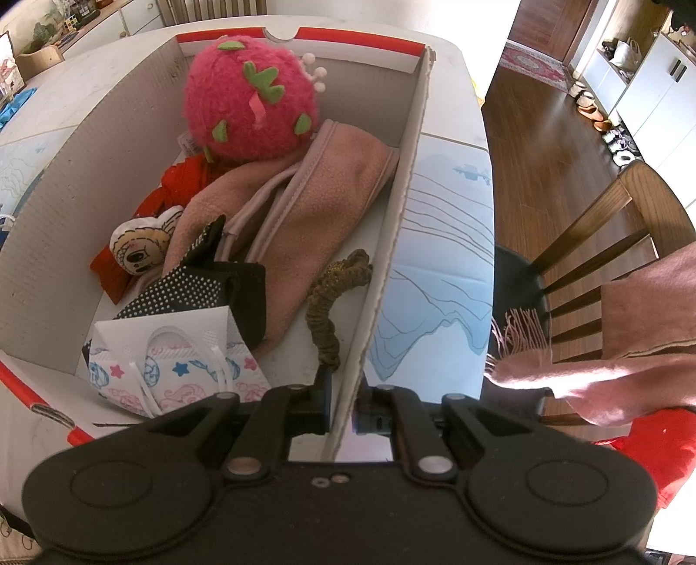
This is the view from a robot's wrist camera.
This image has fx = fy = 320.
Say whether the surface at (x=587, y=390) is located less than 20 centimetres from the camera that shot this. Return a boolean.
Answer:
false
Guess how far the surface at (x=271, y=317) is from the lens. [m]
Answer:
0.190 metres
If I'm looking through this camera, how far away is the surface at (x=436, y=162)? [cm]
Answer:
27.1 centimetres
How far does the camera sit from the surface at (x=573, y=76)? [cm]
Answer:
194.9 centimetres
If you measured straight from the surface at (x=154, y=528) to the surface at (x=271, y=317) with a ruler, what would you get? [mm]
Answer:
157 millimetres
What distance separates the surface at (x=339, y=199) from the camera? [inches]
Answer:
7.9 inches
